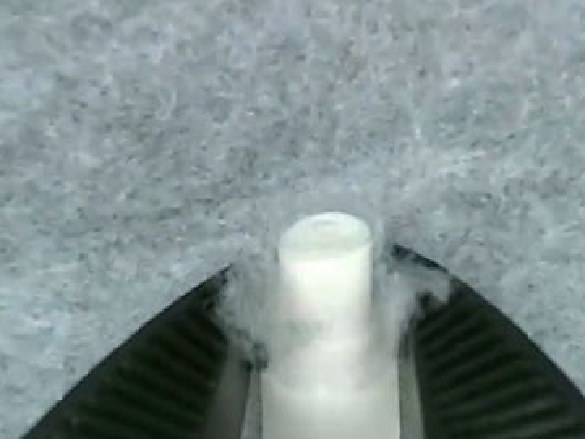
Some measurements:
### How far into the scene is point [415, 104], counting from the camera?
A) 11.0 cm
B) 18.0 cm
A)

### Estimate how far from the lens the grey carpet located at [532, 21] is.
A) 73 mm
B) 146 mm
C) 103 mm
C)

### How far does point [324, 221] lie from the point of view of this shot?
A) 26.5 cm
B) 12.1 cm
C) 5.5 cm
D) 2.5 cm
B)

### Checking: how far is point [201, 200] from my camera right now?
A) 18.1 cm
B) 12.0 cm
B)

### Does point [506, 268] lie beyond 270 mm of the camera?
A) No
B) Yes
A)

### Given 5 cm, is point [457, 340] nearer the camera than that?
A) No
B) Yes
A)

